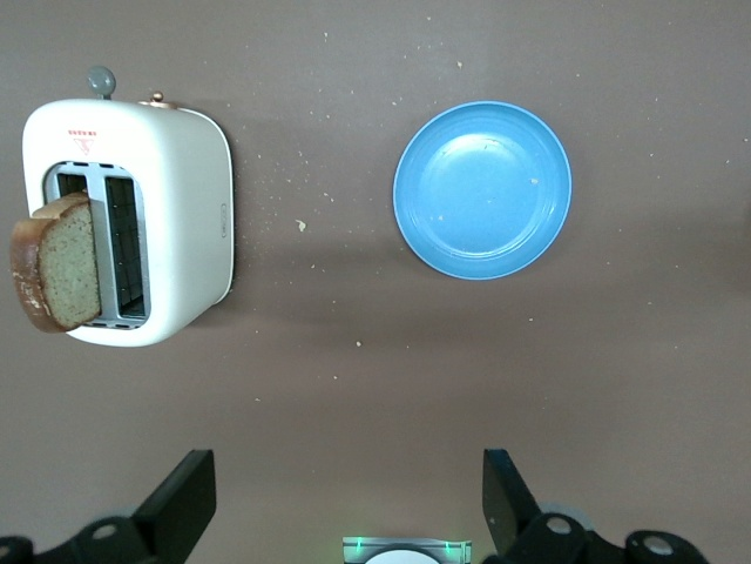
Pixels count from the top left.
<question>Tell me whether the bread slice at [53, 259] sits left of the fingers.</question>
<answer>yes</answer>
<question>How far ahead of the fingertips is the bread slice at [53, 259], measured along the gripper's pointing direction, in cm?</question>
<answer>Around 19.5 cm to go.</answer>
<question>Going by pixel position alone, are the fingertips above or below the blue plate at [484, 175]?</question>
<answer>In the shot, the fingertips are below the blue plate at [484, 175].</answer>
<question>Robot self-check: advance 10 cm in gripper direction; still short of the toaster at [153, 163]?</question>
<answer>yes</answer>
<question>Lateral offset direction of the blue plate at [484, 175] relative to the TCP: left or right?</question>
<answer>Hmm, right.</answer>
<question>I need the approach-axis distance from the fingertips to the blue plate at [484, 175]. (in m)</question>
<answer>Approximately 0.371 m.</answer>
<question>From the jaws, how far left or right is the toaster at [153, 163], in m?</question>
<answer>For the toaster at [153, 163]: 0.181 m to the left.</answer>
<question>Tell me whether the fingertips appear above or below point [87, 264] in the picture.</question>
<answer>The fingertips appear below point [87, 264] in the picture.</answer>
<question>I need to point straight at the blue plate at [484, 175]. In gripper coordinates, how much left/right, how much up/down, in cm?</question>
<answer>The alignment correction needed for the blue plate at [484, 175] in the gripper's frame is 12.9 cm to the right and 15.8 cm up.</answer>
